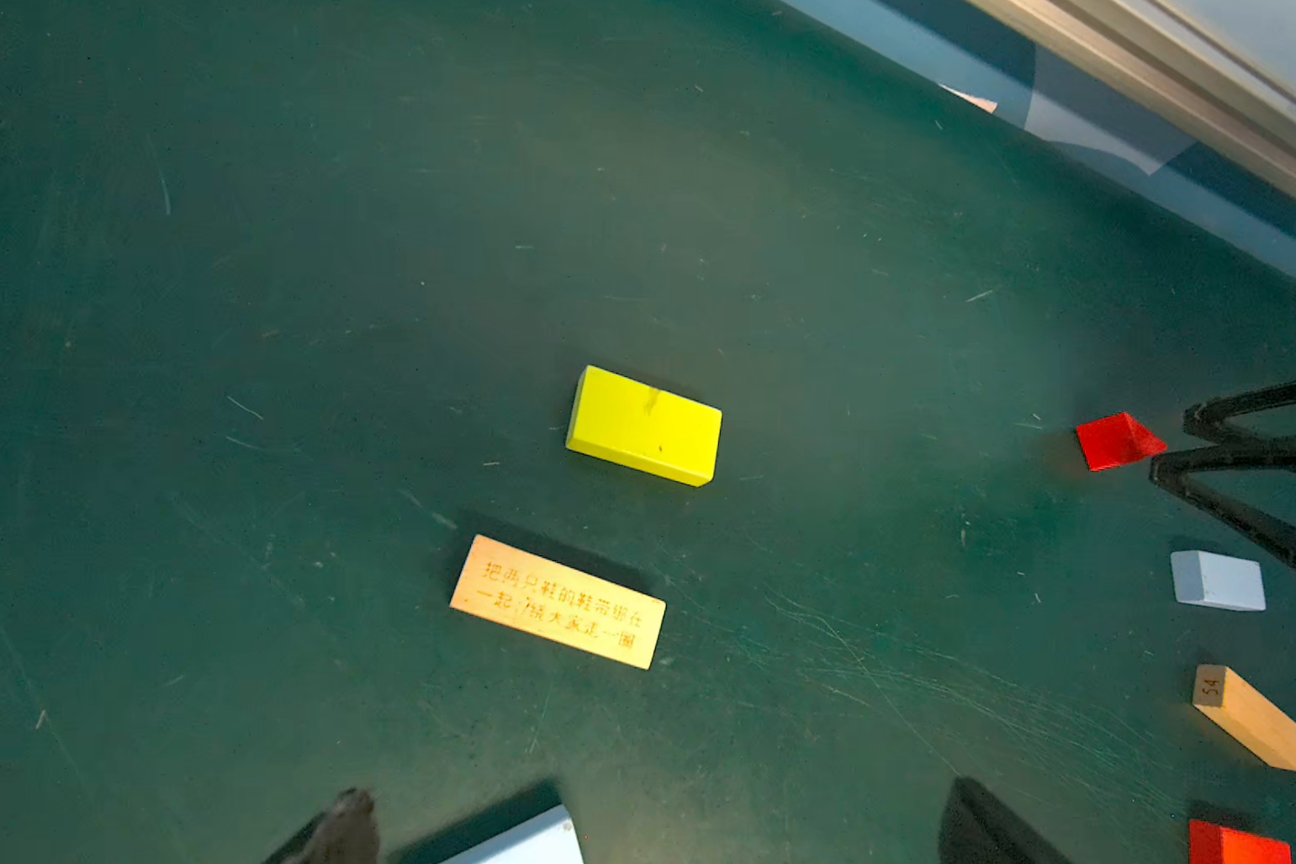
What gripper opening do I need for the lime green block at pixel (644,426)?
Just about 3.1 cm.
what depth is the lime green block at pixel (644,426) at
22.0 cm from the camera.
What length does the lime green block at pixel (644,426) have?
close to 5.9 cm
